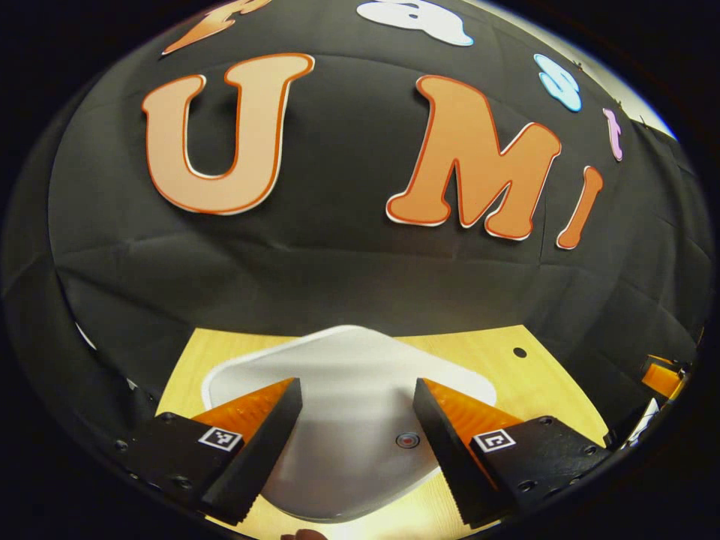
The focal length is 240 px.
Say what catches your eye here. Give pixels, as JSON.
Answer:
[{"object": "small round red button", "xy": [407, 440]}, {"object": "white desktop bin lid", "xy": [340, 376]}]

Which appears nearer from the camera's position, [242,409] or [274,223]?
[242,409]

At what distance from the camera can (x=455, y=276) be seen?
0.510 metres

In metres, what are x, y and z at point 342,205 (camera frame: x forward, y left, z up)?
(0.371, 0.028, 0.118)

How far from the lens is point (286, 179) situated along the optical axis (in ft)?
1.083

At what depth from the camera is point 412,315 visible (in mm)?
581

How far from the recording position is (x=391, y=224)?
40.5cm

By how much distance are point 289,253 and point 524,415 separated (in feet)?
2.332

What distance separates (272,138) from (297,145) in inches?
1.55

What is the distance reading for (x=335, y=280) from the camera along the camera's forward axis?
1.555 feet

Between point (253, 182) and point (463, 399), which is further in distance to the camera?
point (253, 182)

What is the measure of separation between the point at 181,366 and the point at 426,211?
703 millimetres

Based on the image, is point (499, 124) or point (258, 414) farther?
point (499, 124)

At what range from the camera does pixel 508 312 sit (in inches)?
25.72

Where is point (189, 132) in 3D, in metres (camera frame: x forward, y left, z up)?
(0.248, 0.271, 0.254)

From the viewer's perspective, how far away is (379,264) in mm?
460

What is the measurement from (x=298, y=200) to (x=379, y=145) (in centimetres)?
16.0

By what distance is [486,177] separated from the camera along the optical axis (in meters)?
0.364
